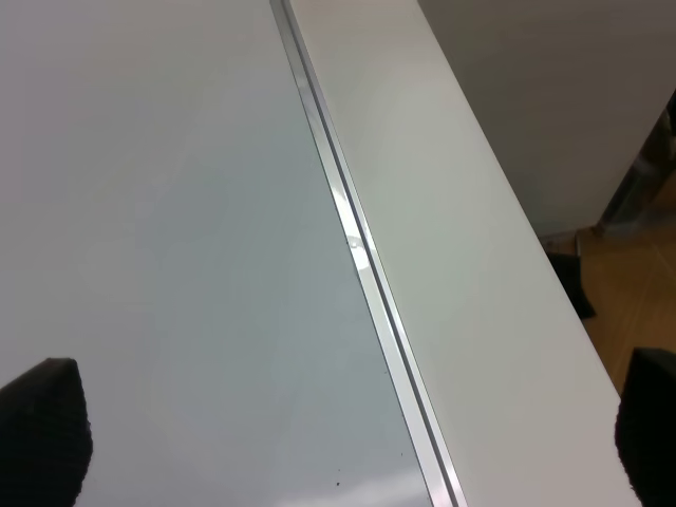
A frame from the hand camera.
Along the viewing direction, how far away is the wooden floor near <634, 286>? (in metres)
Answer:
1.306
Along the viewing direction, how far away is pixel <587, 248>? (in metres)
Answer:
1.365
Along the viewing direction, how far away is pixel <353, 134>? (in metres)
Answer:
0.511
